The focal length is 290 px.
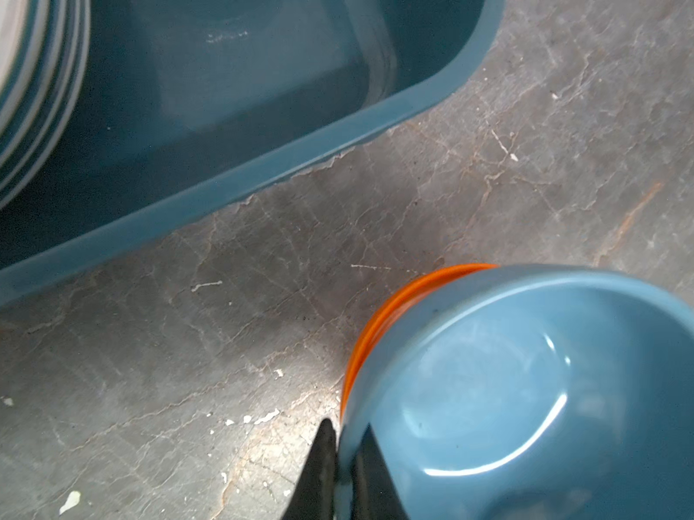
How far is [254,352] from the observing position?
156mm

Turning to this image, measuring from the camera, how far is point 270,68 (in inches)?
6.05

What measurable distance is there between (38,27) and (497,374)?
19.6 cm

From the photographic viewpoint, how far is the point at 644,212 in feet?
0.665

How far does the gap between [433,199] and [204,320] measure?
14.3cm

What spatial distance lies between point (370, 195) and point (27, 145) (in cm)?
14.2

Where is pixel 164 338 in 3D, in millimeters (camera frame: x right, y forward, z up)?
(-94, 148, -38)

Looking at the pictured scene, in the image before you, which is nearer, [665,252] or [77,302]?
[77,302]

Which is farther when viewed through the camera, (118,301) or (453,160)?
(453,160)

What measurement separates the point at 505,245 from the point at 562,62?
119mm

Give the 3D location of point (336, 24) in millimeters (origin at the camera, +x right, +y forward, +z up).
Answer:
(-5, 159, 118)

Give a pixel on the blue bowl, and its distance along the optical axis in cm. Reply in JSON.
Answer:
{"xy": [541, 405], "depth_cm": 11.6}

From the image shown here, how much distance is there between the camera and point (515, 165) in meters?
0.185

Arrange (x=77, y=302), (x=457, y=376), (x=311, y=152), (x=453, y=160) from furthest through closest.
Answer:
(x=453, y=160) > (x=77, y=302) > (x=457, y=376) > (x=311, y=152)

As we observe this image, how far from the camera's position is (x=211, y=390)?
152mm

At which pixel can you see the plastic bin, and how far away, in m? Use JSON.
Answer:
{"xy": [248, 113], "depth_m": 0.152}

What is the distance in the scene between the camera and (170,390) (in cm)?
14.9

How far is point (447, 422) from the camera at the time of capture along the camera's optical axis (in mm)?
117

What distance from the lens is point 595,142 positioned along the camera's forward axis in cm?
19.6
